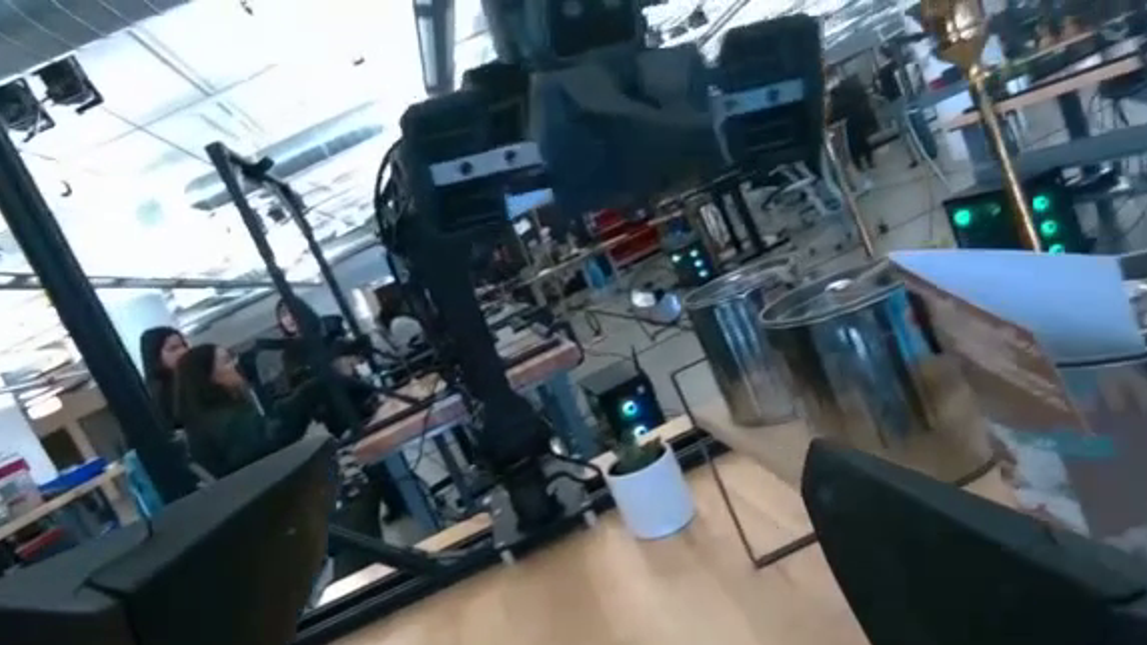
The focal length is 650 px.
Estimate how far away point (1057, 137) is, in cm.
333.8
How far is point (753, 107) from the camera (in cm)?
29.6
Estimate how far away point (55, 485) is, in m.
4.57
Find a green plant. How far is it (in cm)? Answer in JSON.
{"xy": [633, 453], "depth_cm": 67.7}
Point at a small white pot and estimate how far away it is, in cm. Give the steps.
Location: (651, 493)
Endpoints: (641, 470), (671, 534)
Apparent span = √((671 − 641)² + (534 − 470)²) = 71 px
Actual span ≈ 7.3 cm
Distance from the camera = focal length × actual span ÷ apparent span = 650 × 7.3 ÷ 71 = 66.8 cm
